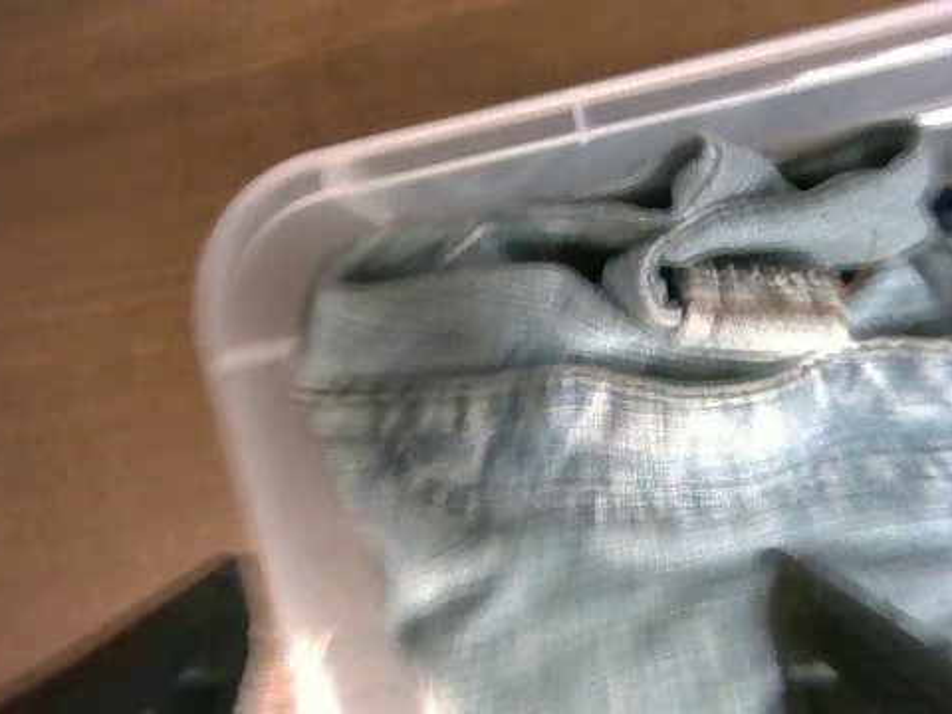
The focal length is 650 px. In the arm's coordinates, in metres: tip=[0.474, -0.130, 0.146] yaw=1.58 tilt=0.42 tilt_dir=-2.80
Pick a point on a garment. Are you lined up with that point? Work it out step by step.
Garment: at (619, 405)
Where the gripper would land: (534, 508)
Gap right in the picture: about 0.017 m
Gap up in the picture: about 0.022 m
Picture right, in the arm's axes = (cos(yaw), sin(yaw)) = (cos(1.58), sin(1.58)) = (-0.009, 1.000)
Picture up, in the arm's axes = (-sin(yaw), cos(yaw)) = (-1.000, -0.009)
Move = gap right * picture right + gap up * picture up = 0.017 * (-0.009, 1.000) + 0.022 * (-1.000, -0.009) = (-0.022, 0.017) m
Target = tip + move = (0.474, -0.130) + (-0.022, 0.017) = (0.452, -0.113) m
Length of the move = sqrt((-0.022)^2 + 0.017^2) = 0.028 m
Lined up (within 0.02 m)? 0.028 >= 0.02, so no
